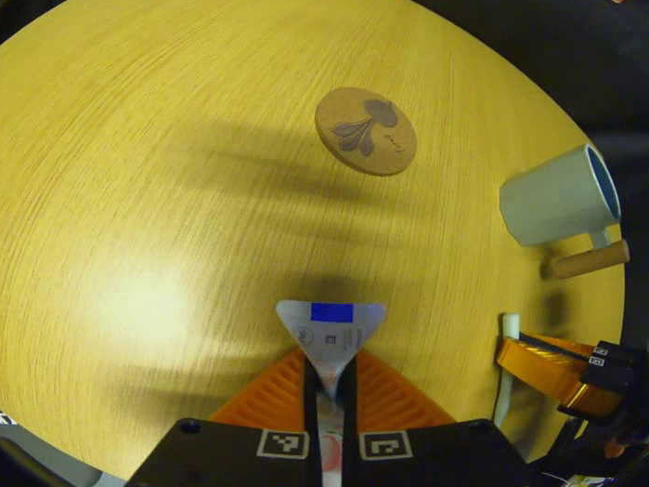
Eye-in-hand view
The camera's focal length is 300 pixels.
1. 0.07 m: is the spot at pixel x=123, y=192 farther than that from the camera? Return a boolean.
true
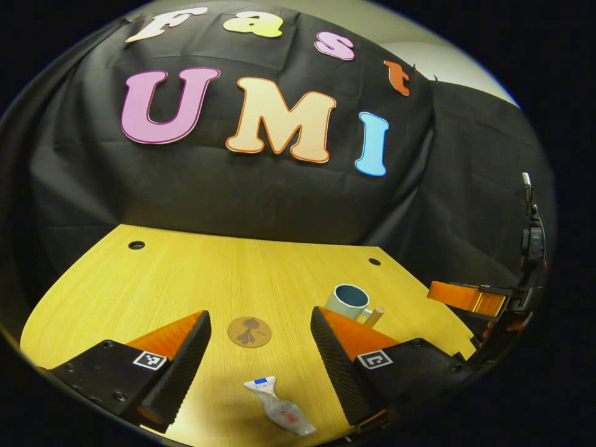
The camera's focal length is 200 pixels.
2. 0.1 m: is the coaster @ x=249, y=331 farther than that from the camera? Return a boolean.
true
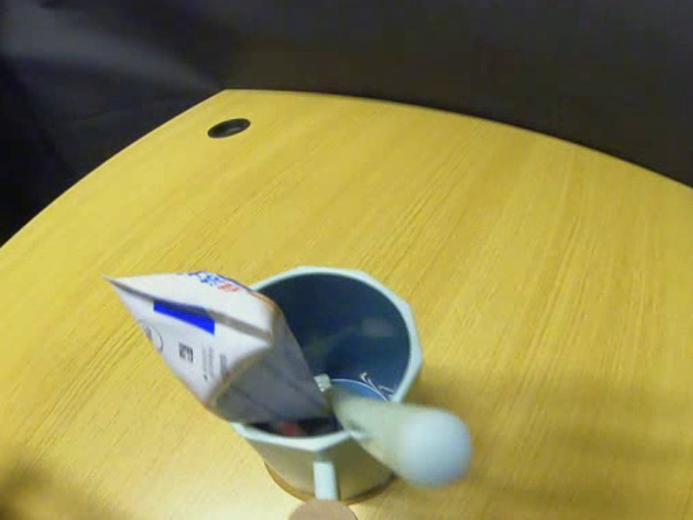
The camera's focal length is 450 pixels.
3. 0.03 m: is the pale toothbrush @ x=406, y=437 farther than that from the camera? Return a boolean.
true
